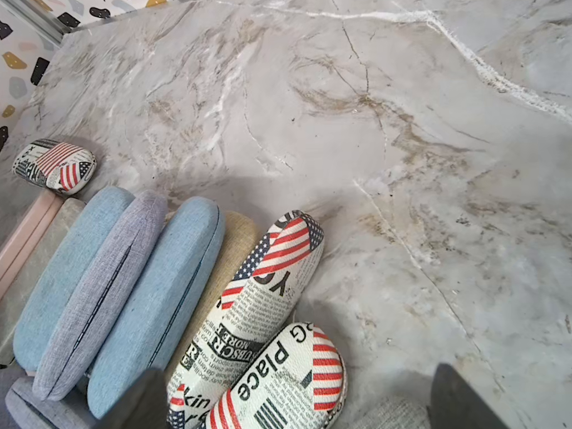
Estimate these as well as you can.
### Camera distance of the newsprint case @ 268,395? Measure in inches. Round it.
10 in.

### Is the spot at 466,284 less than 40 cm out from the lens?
Yes.

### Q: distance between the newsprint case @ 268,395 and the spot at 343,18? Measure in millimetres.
340 mm.

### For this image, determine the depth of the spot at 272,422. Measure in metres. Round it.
0.25 m.

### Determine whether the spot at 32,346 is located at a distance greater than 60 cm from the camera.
No.

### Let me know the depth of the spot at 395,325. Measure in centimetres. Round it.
26 cm.

